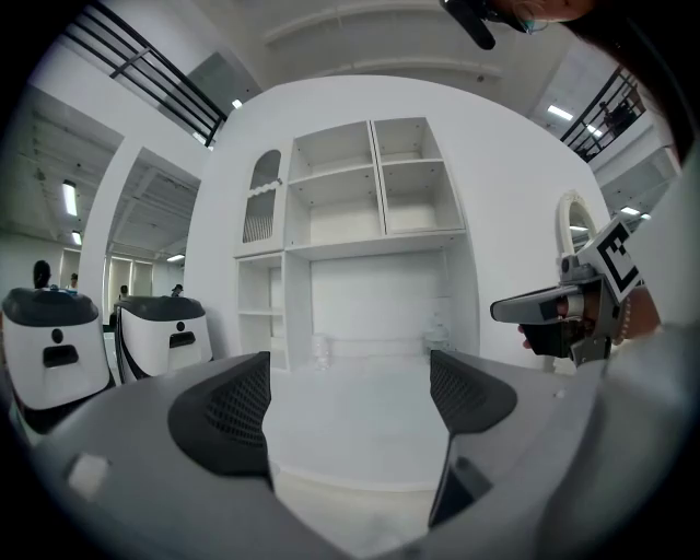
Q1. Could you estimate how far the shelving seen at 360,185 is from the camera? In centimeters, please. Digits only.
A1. 71.1

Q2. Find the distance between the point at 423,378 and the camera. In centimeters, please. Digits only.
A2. 48.9

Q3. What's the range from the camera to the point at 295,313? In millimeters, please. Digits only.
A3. 678

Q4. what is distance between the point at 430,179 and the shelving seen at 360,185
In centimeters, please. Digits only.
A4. 32.6

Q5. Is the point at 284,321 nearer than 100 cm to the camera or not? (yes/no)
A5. Yes

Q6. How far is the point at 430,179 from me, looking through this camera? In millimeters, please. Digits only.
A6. 652

